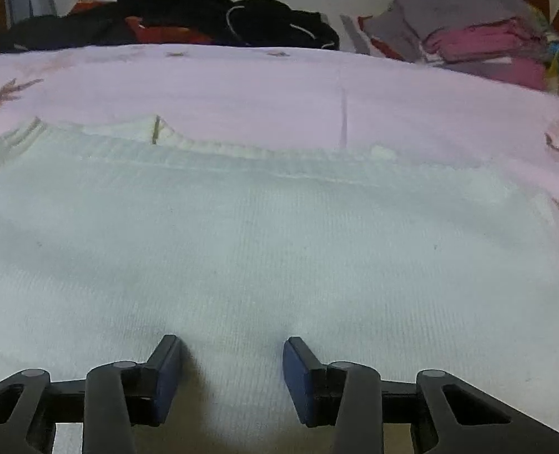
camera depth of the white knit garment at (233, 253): 18.6 cm.
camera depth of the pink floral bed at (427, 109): 32.9 cm.
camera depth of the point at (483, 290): 18.3 cm.
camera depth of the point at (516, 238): 21.2 cm.
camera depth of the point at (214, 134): 26.8 cm.
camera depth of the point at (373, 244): 19.9 cm.
